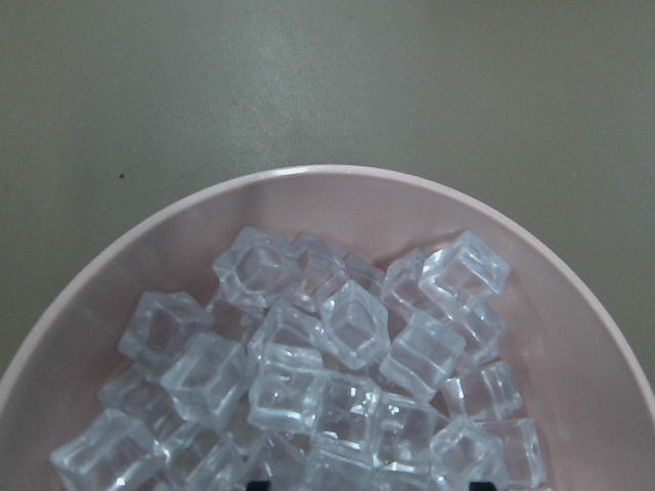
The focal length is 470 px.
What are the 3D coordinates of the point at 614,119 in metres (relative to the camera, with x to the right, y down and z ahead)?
(0.190, -0.083, 0.313)

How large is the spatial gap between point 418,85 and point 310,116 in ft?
0.24

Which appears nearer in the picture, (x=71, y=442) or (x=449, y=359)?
(x=71, y=442)

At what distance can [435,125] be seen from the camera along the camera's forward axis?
0.29 m

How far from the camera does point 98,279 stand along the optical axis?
0.14 m

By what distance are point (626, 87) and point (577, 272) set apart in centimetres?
14.8

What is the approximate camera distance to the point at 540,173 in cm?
29.1

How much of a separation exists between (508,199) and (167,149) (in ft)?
0.65

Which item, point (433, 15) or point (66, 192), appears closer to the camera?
point (66, 192)

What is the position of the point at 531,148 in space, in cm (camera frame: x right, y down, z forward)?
(12.6, -5.9, 29.5)

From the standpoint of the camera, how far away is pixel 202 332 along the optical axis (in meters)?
0.18

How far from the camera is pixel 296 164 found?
0.870 ft

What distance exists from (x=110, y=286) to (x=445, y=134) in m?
0.21

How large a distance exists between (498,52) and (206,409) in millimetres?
285

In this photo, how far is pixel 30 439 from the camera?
134 mm

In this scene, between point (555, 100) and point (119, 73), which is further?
point (555, 100)

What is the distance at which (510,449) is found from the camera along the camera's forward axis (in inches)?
7.21

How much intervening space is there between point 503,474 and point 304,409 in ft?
0.26

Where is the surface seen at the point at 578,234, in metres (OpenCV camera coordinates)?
(0.149, -0.005, 0.281)

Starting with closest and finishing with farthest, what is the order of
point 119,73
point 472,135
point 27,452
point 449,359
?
point 27,452, point 449,359, point 119,73, point 472,135

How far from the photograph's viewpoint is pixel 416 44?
306 millimetres

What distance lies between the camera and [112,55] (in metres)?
0.27

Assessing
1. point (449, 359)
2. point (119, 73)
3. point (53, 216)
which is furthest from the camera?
point (119, 73)
